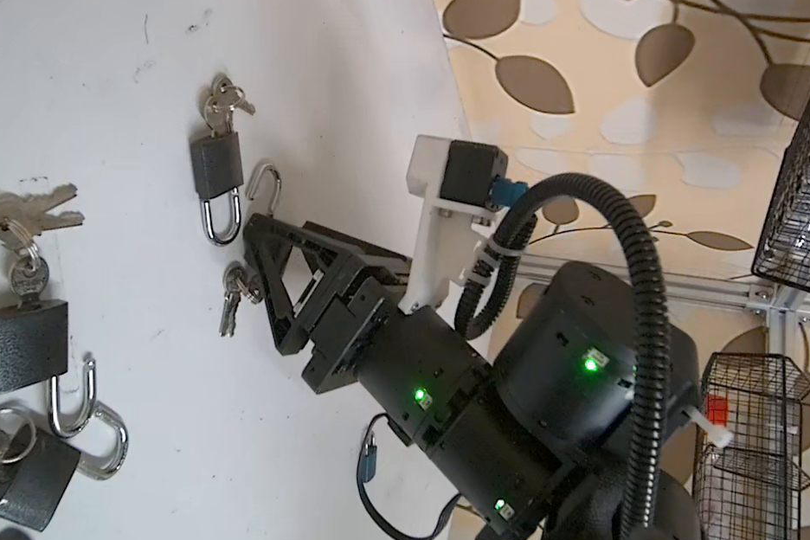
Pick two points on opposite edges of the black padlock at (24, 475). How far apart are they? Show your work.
Physical size ≈ 2.7 cm
Endpoints: (3, 464), (62, 495)
Apparent size = √((62 − 3)² + (495 − 464)²) = 67 px
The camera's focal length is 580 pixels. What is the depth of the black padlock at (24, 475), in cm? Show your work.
Distance from the camera = focal length × physical size / apparent size = 580 × 2.7 / 67 = 23.4 cm
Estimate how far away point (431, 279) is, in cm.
31.3
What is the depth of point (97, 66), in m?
0.250
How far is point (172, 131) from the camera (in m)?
0.292
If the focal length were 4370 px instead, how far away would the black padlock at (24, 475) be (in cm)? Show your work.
Distance from the camera = focal length × physical size / apparent size = 4370 × 2.7 / 67 = 176.1 cm
